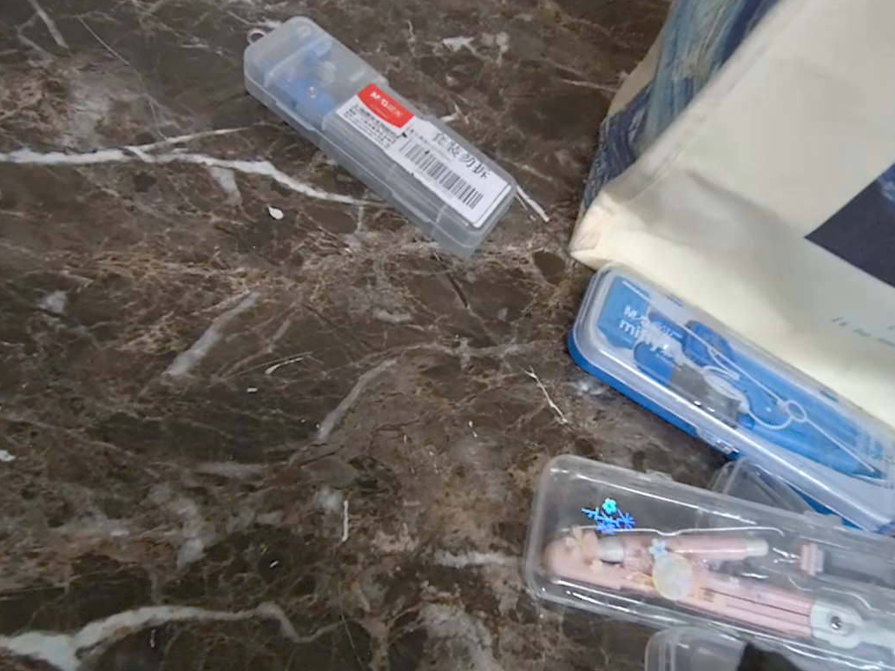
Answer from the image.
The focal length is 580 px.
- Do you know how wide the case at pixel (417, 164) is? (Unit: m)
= 0.040
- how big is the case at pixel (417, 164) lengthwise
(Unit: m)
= 0.126
